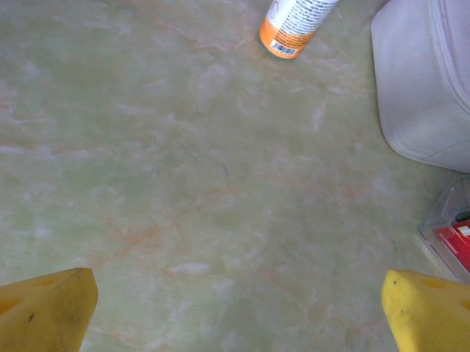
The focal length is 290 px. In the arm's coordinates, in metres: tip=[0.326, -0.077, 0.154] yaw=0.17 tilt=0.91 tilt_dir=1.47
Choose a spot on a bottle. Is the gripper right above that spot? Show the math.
Bottle: at (294, 25)
Going straight down, the gripper lands at: (177, 273)
Gap right in the image ≈ 0.083 m
Gap up in the image ≈ 0.226 m
Image right, in the arm's axes = (cos(yaw), sin(yaw)) = (cos(0.17), sin(0.17)) = (0.986, 0.169)
Image up, in the arm's axes = (-sin(yaw), cos(yaw)) = (-0.169, 0.986)
Move = gap right × image right + gap up × image up = 0.083 × (0.986, 0.169) + 0.226 × (-0.169, 0.986) = (0.044, 0.237) m
Goal = tip + move = (0.326, -0.077) + (0.044, 0.237) = (0.370, 0.160) m
Length of the move = √(0.044² + 0.237²) = 0.241 m
Lined up (within 0.02 m)? 0.241 ≥ 0.02, so no
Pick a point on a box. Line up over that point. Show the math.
Box: at (425, 81)
Going straight down, the gripper lands at: (177, 273)
Gap right in the image ≈ 0.216 m
Gap up in the image ≈ 0.183 m
Image right, in the arm's axes = (cos(yaw), sin(yaw)) = (cos(0.17), sin(0.17)) = (0.986, 0.169)
Image up, in the arm's axes = (-sin(yaw), cos(yaw)) = (-0.169, 0.986)
Move = gap right × image right + gap up × image up = 0.216 × (0.986, 0.169) + 0.183 × (-0.169, 0.986) = (0.182, 0.217) m
Goal = tip + move = (0.326, -0.077) + (0.182, 0.217) = (0.508, 0.140) m
Length of the move = √(0.182² + 0.217²) = 0.283 m
Lined up to begin with (within 0.02 m)? 0.283 ≥ 0.02, so no
